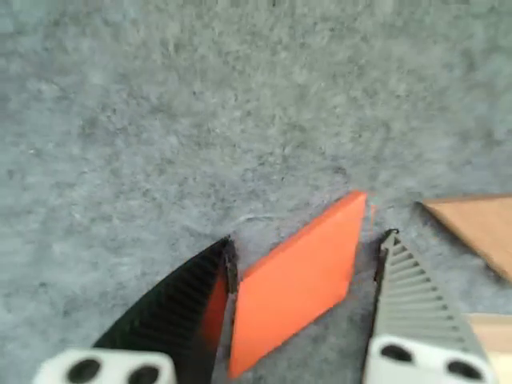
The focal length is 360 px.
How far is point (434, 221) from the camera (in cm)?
12.2
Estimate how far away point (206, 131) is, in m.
0.11
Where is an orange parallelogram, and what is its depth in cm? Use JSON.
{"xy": [302, 278], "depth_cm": 11.5}
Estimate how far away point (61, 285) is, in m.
0.12
